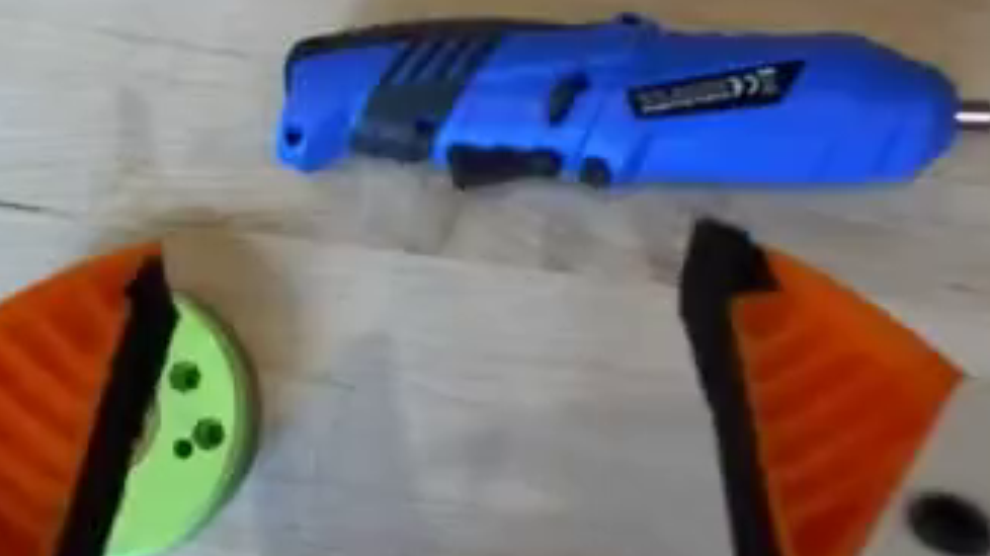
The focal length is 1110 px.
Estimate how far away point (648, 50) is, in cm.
33.0
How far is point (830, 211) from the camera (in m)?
0.355
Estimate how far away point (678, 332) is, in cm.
35.0
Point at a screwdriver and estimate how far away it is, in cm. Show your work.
Pixel: (624, 107)
Opposite edges: (283, 103), (960, 98)
Size in the image = √((960 - 283)² + (103 - 98)²) = 677 px
Actual size ≈ 20.0 cm
Distance = focal length × actual size / size in the image = 1110 × 20.0 / 677 = 32.8 cm
